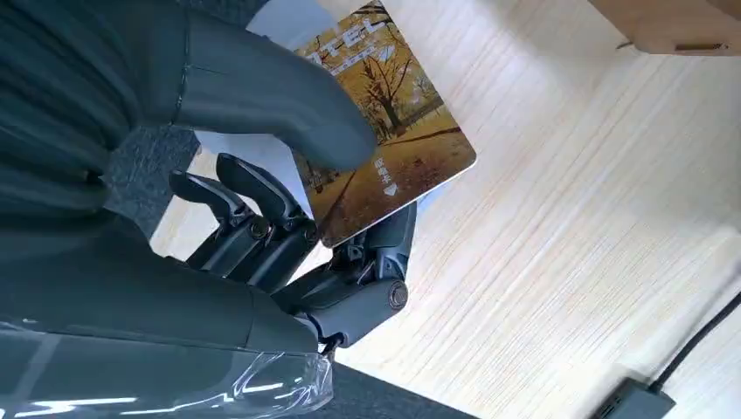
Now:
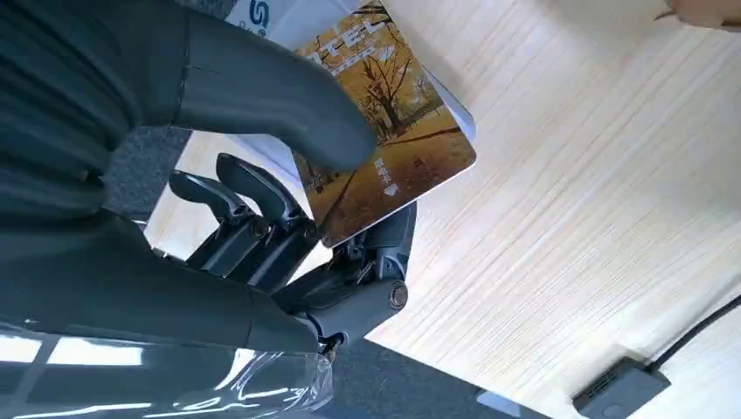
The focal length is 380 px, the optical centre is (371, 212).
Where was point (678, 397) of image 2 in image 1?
[685, 416]
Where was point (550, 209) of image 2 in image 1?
[540, 227]
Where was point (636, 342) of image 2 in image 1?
[635, 361]
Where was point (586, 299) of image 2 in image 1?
[583, 319]
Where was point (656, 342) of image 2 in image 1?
[655, 359]
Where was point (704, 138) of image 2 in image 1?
[673, 154]
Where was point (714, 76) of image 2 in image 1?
[673, 98]
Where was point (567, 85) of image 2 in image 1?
[546, 109]
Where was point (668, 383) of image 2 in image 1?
[673, 403]
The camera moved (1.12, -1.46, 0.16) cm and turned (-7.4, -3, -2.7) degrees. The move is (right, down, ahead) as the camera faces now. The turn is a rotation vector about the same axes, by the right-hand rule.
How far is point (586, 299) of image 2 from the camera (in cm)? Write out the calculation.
Same point in image 1: (583, 319)
Lens distortion: small
With the camera's turn undone = (583, 319) rotated by (7.4, 3, 2.7) degrees = (599, 280)
Parallax in y = 280 − 299 = -19 px
Pixels from centre = 280 − 212 = 68 px
Depth = (focal length × move down − pixels from centre × move ahead) / parallax = (380 × (-1.46) − 68 × 0.16) / (-19) = (-554.8 − 10.88) / (-19) = -565.68 / (-19) = 29.8 cm
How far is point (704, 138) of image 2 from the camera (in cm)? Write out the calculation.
Same point in image 1: (673, 154)
Lens distortion: small
With the camera's turn undone = (673, 154) rotated by (7.4, 3, 2.7) degrees = (720, 115)
Parallax in y = 115 − 138 = -23 px
Pixels from centre = 115 − 212 = -97 px
Depth = (focal length × move down − pixels from centre × move ahead) / parallax = (380 × (-1.46) − (-97) × 0.16) / (-23) = (-554.8 − (-15.52)) / (-23) = -539.28 / (-23) = 23.4 cm
